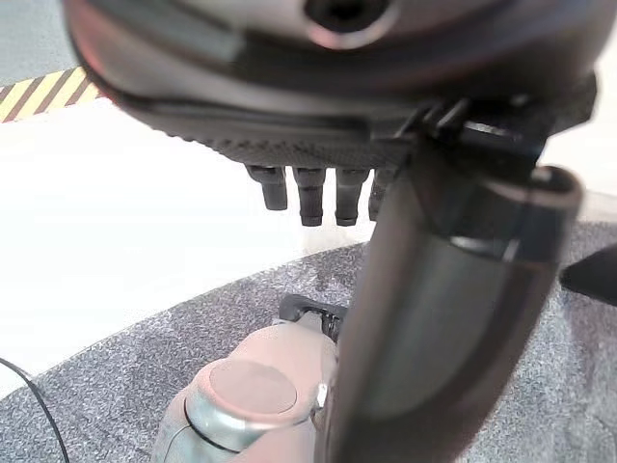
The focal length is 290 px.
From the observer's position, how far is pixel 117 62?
0.051 meters

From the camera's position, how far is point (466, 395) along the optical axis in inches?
2.54

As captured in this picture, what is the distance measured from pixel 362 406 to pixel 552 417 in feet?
2.171

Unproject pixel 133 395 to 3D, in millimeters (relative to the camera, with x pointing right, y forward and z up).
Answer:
(-309, 482, -251)

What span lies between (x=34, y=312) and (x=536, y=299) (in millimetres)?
690

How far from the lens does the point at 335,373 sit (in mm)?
82

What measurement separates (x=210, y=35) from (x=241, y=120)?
0.015 metres

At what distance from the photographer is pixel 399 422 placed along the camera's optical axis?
6.9 centimetres

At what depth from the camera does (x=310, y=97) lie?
5.4 cm

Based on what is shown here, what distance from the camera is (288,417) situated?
0.536ft

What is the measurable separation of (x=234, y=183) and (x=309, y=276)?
220 millimetres

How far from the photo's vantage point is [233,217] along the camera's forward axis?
531 millimetres

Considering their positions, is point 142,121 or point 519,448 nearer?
point 142,121

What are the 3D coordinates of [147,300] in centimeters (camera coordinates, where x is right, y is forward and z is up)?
(-29.8, 50.6, -9.8)

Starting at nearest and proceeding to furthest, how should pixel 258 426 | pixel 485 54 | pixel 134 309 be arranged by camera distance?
pixel 485 54 < pixel 258 426 < pixel 134 309

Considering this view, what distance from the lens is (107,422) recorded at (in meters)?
0.474

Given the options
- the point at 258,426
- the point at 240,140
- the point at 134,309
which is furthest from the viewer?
the point at 134,309

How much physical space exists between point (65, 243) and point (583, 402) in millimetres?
975

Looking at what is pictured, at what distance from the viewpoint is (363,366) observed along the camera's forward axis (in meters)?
0.071

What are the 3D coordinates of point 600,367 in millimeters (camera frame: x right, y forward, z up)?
(524, 538, -233)

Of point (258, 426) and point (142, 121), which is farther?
point (258, 426)

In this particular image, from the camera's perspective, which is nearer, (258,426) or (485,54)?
(485,54)

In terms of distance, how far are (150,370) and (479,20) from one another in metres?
0.595
